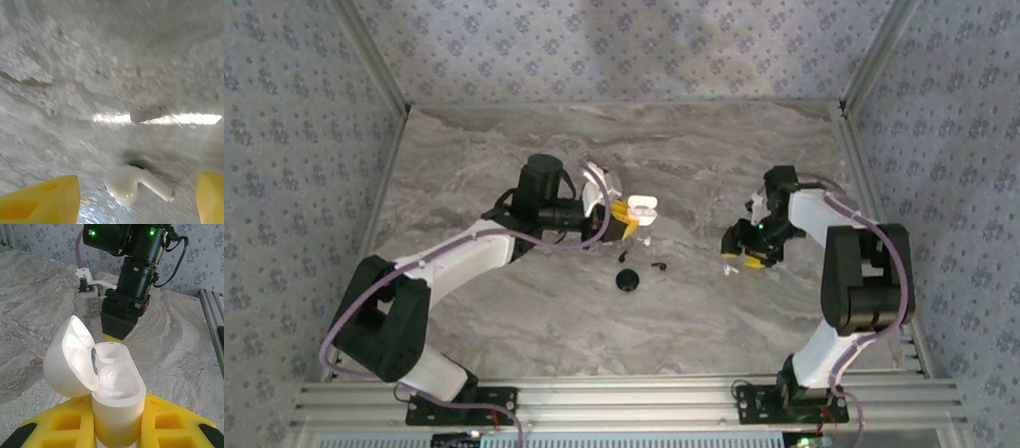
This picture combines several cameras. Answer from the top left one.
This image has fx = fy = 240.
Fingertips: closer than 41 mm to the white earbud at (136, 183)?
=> Yep.
